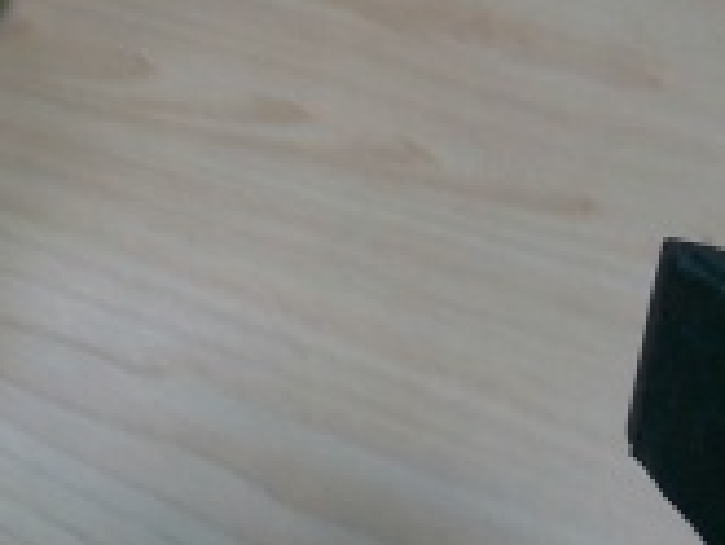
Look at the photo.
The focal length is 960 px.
* **depth of the surface at [340, 178] (centimetres):** 26.9
* **additional distance the surface at [441, 199] beyond the surface at [336, 481] (centimetres):** 5.3
* **sensor-to-surface at [208, 441] distance (centimetres):** 21.7
* **the surface at [714, 221] depth estimate (centimetres):** 27.9
* **lens-to-surface at [243, 173] distance (centimetres):** 26.4
